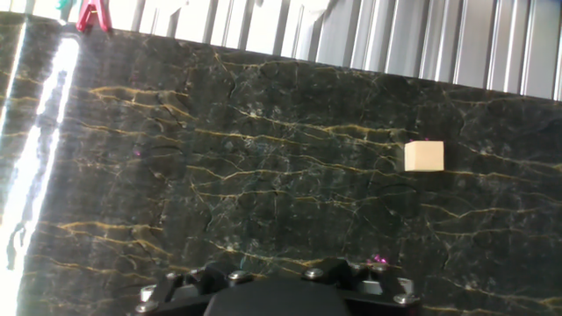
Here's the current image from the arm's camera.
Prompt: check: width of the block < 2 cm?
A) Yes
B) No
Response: B) No

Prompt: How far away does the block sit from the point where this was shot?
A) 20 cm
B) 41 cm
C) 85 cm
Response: B) 41 cm

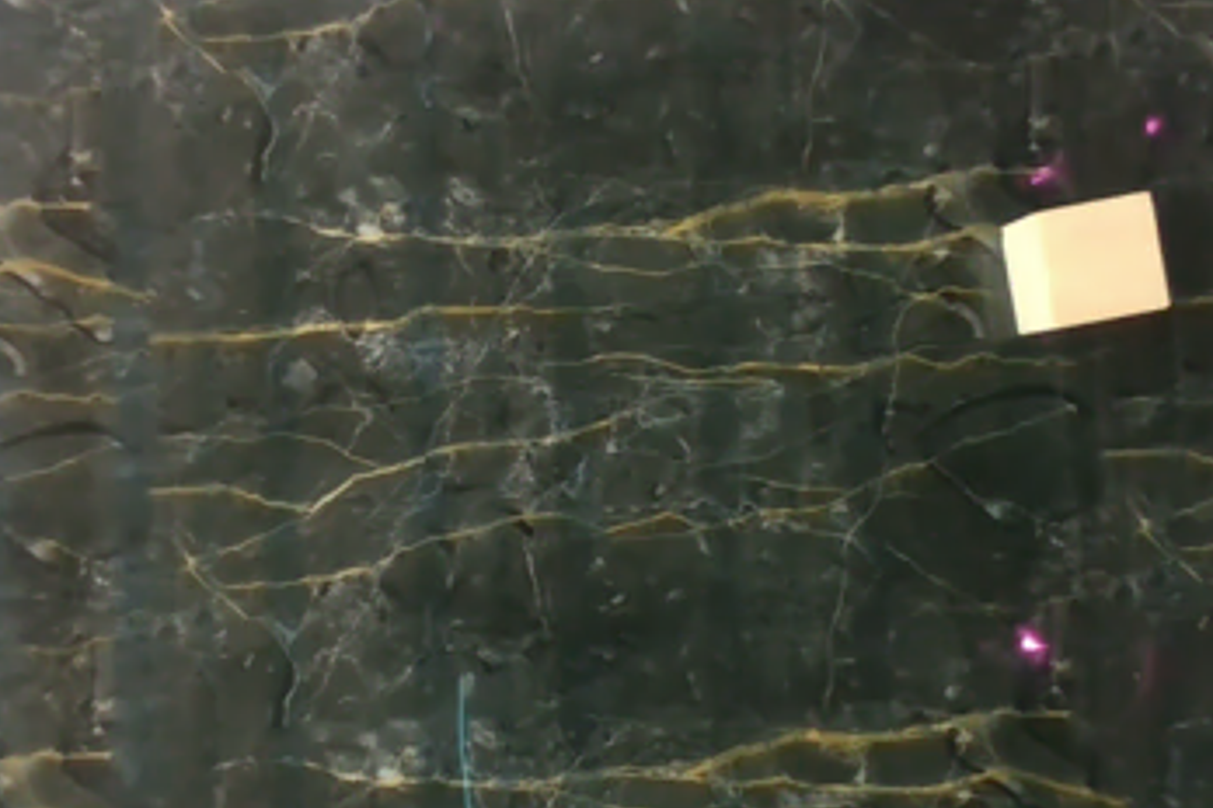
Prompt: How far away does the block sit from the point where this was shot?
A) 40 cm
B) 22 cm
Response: A) 40 cm

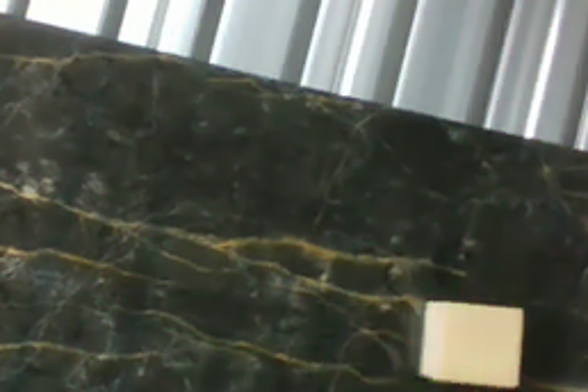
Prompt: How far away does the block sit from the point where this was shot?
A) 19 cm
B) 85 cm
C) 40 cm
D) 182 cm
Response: C) 40 cm

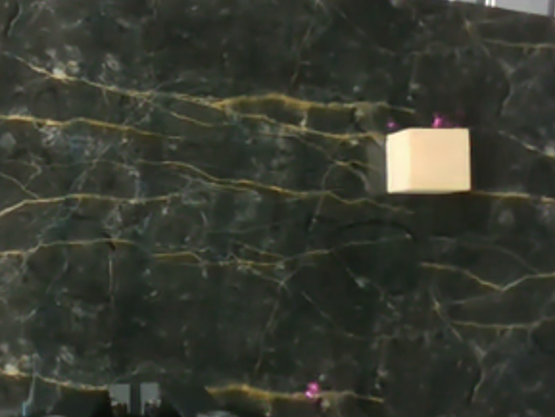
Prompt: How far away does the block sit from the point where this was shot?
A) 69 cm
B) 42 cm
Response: B) 42 cm

